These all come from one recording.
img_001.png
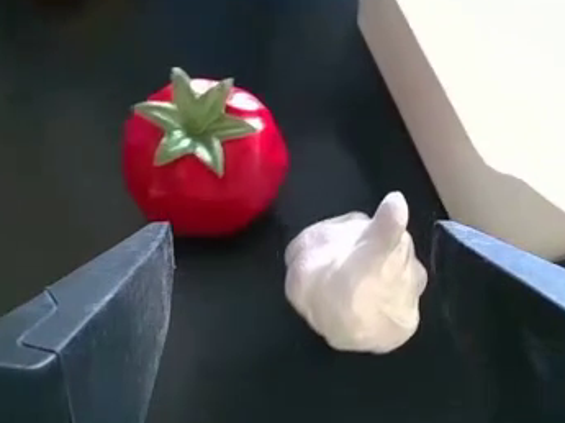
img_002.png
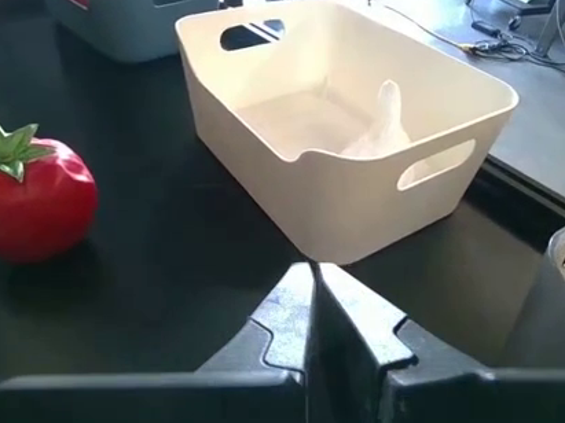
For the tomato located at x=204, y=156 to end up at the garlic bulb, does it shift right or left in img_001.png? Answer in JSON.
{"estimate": "right"}
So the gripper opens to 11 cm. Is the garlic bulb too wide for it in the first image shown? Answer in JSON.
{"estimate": false}
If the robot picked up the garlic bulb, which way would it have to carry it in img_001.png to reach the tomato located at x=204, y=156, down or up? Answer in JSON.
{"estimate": "up"}
